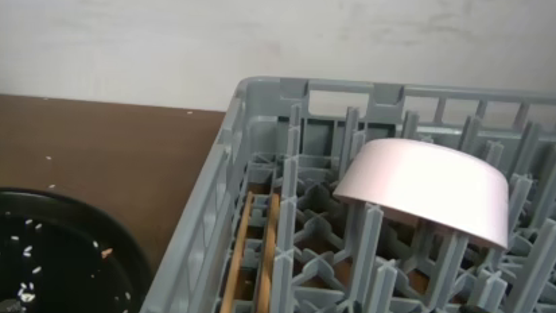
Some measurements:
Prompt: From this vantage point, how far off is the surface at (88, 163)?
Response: 19 inches

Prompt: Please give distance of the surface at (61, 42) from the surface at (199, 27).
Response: 8 inches

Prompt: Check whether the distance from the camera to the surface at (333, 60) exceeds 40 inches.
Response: no

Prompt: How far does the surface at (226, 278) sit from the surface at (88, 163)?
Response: 10 inches

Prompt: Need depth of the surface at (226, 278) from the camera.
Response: 13 inches

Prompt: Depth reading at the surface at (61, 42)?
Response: 24 inches

